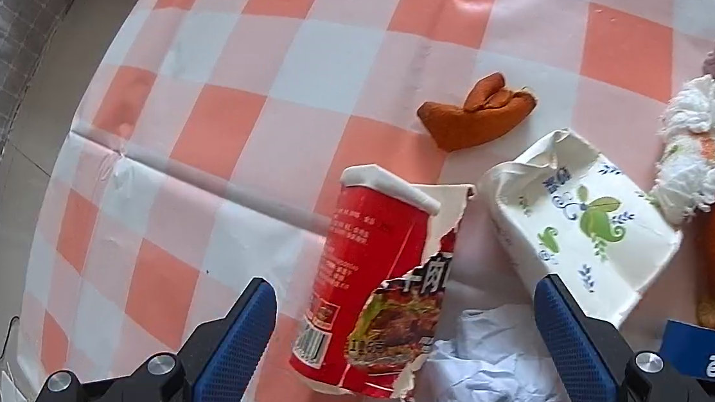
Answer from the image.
Question: need width of the red snack packet
No need to be exact.
Answer: 5cm.

